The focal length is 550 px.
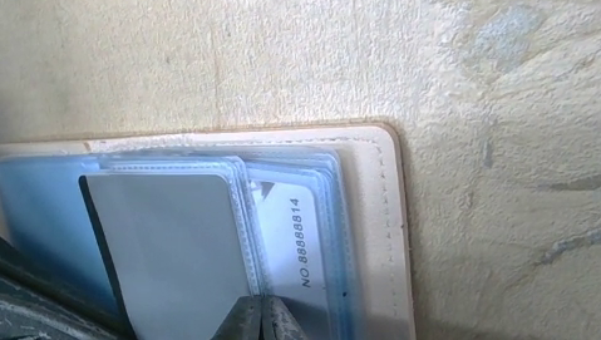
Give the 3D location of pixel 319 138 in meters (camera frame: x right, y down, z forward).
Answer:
(0.004, -0.007, 0.131)

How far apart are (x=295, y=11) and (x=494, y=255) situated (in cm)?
6.9

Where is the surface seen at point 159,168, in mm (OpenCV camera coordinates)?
(-40, 0, 153)

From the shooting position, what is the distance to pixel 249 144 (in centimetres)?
14.1

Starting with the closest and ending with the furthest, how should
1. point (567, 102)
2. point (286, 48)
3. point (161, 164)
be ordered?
point (567, 102) < point (286, 48) < point (161, 164)

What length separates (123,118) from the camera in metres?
0.163

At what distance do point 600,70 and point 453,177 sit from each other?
1.32 inches

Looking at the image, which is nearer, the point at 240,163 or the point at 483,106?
the point at 483,106

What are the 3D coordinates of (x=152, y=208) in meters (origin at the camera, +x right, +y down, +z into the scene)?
(-0.044, 0.012, 0.158)

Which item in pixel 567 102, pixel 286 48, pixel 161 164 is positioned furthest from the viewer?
pixel 161 164

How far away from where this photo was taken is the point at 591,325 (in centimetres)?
11.5

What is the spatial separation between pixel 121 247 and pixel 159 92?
0.053m

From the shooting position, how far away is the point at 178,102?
15.0cm

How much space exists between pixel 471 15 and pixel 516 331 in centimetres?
7.0

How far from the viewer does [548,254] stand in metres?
0.115

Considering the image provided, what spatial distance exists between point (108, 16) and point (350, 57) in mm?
73

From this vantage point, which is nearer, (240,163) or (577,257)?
(577,257)

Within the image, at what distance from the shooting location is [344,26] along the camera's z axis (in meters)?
0.120

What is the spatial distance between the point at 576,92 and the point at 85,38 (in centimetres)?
12.8

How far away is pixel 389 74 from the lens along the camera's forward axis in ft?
0.388

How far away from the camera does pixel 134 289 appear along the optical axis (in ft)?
0.567

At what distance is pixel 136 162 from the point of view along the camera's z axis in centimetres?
15.8
